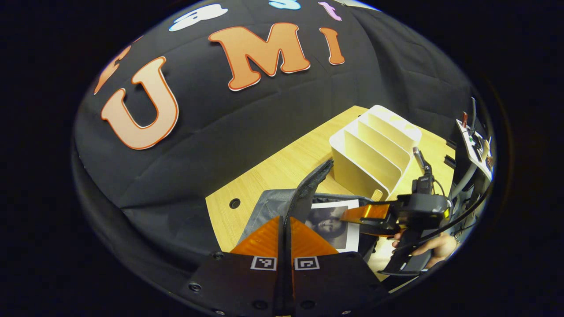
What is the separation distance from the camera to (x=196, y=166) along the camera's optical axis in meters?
0.539

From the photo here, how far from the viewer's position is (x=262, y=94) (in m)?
0.512

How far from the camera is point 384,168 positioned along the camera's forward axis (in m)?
0.375

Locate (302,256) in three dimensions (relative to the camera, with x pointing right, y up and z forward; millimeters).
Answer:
(14, -70, 71)

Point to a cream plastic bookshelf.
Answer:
[375, 149]

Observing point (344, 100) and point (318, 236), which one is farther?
point (344, 100)

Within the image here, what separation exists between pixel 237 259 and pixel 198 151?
55.4 centimetres

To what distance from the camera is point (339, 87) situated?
2.441ft

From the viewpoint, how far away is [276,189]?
55.9 cm

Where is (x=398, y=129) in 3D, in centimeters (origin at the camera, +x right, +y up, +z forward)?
(47.9, 14.9, 41.2)

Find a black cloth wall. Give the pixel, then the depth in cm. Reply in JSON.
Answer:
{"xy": [185, 145], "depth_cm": 45.3}

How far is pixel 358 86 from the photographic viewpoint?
0.810 meters

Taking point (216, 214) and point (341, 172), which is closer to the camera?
point (341, 172)

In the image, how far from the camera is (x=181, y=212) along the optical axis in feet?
1.957

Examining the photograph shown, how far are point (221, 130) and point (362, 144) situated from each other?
522 mm

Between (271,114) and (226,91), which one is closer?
(226,91)

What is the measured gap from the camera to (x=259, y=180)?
672 millimetres

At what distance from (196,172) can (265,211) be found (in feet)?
1.204

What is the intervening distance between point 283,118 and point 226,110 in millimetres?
287
